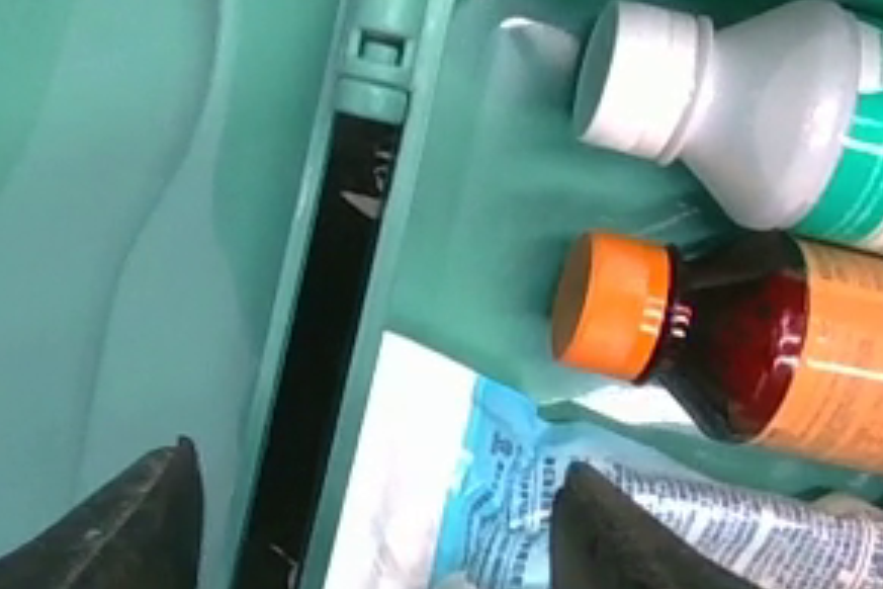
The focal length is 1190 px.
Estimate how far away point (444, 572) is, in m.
0.245
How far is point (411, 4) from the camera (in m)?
0.133
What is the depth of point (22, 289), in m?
0.181
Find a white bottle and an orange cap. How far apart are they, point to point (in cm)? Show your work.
White bottle: pixel (863, 138), depth ≈ 21.7 cm
Orange cap: pixel (611, 305), depth ≈ 23.2 cm
Difference across the image ≈ 5.3 cm
Depth difference = 23.2 − 21.7 = 1.5 cm
Total distance = √(difference across the image² + depth difference²) = √(5.3² + 1.5²) = 5.5 cm
